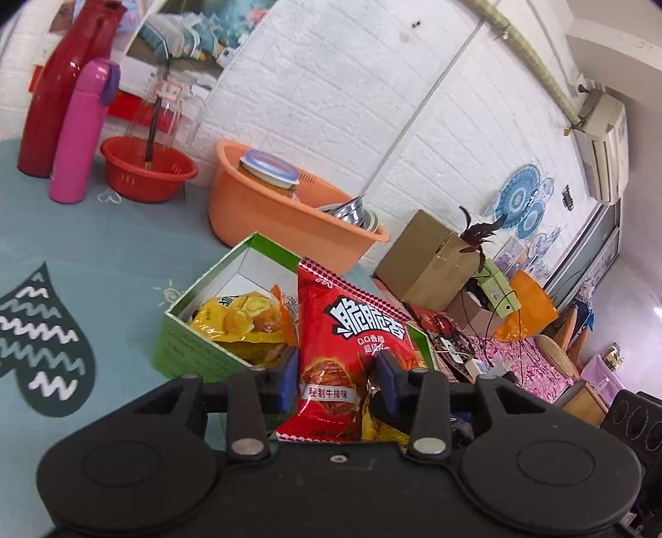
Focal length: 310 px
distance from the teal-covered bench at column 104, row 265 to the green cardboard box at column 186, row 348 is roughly 0.169 m
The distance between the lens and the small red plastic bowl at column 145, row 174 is 0.345 m.
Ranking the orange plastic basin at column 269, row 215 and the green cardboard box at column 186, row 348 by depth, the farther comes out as the orange plastic basin.
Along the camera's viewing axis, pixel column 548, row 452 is 0.049 m out.
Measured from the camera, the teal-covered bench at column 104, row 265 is 0.260 m away.
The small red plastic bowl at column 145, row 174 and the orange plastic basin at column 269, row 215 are 0.193 m apart.
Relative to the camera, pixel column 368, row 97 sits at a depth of 0.582 m.
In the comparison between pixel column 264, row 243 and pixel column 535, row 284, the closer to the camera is pixel column 264, row 243.
